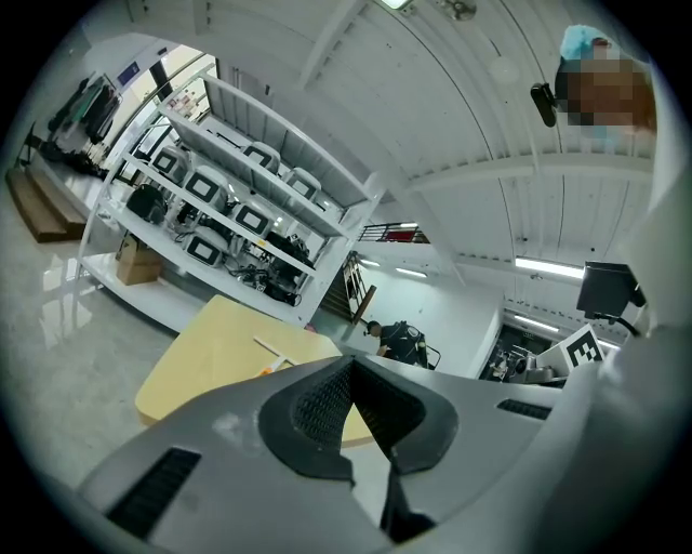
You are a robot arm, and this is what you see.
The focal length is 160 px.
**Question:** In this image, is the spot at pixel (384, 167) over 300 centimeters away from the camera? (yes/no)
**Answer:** No

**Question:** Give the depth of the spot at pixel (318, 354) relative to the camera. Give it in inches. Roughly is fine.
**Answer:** About 23 inches.

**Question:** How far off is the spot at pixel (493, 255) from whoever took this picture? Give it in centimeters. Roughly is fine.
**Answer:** The camera is 222 centimeters from the spot at pixel (493, 255).

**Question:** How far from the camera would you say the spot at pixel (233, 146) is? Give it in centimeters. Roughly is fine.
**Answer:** The spot at pixel (233, 146) sits about 72 centimeters away.

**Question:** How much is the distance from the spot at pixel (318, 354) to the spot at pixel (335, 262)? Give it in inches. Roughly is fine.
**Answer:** Best guess: 34 inches.

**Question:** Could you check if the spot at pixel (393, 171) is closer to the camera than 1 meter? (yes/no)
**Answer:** No

